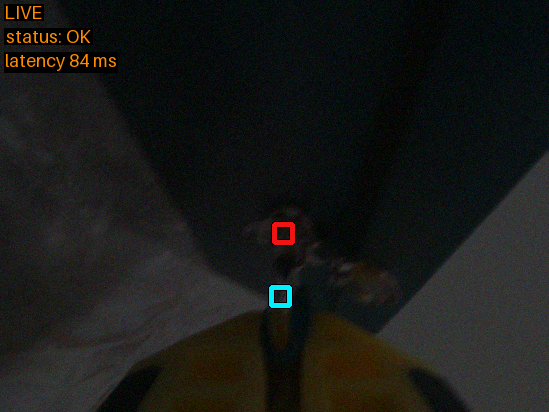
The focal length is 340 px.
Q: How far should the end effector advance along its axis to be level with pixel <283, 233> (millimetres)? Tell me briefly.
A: 10 mm more.
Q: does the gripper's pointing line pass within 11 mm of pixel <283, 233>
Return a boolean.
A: False
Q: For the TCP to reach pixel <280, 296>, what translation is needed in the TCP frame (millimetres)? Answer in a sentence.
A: The move is 1 mm left, 17 mm up and 4 mm back.
